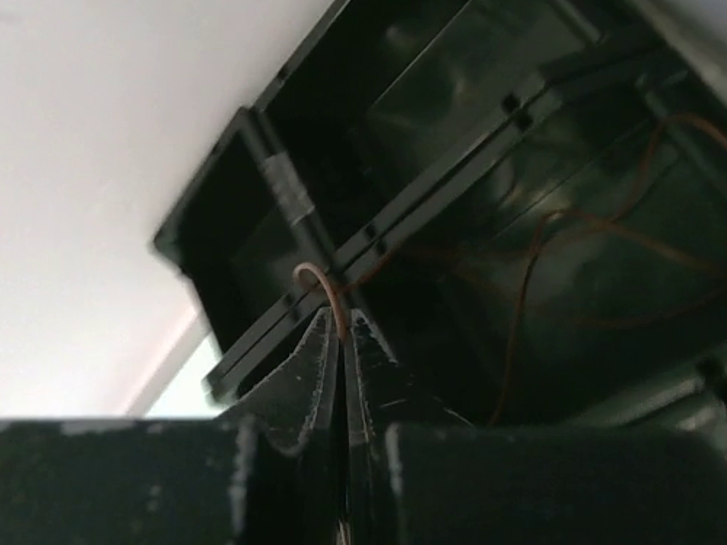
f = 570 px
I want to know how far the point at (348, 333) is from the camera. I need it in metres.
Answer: 0.122 m
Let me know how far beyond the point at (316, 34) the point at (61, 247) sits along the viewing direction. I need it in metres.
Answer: 0.062 m
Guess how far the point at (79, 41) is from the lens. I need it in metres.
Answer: 0.265 m
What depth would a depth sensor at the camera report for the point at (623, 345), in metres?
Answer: 0.277 m
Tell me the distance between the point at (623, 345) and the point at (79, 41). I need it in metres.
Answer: 0.301 m
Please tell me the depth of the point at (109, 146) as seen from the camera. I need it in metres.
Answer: 0.325 m
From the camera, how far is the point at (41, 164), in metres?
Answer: 0.310 m
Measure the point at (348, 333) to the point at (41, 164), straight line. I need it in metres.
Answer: 0.269 m
